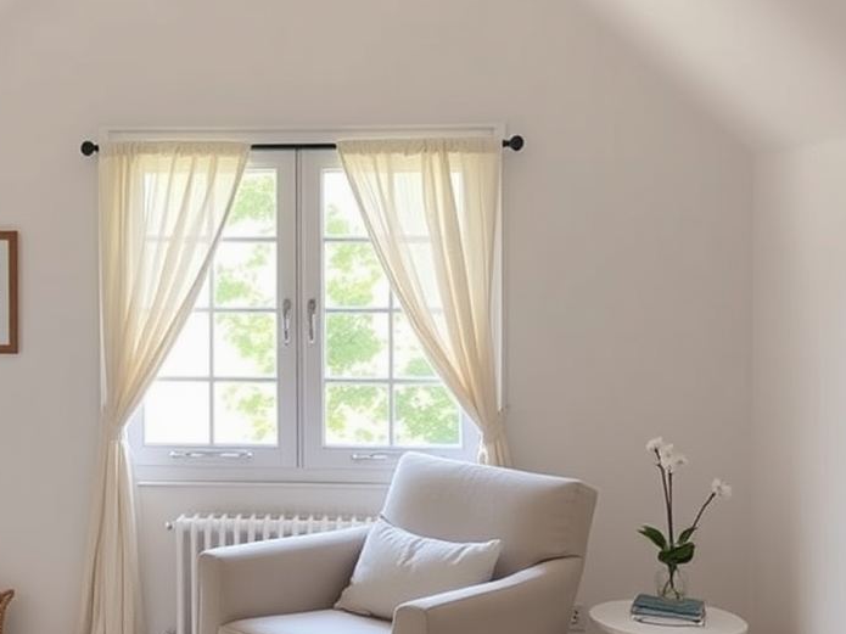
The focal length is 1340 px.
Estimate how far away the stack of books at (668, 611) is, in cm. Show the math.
Edges: (630, 606), (706, 613)
Real span ≈ 22.5 cm
Span in the image = √((706 − 630)² + (613 − 606)²) = 76 px
Depth = focal length × real span / span in the image = 1340 × 22.5 / 76 = 396.7 cm
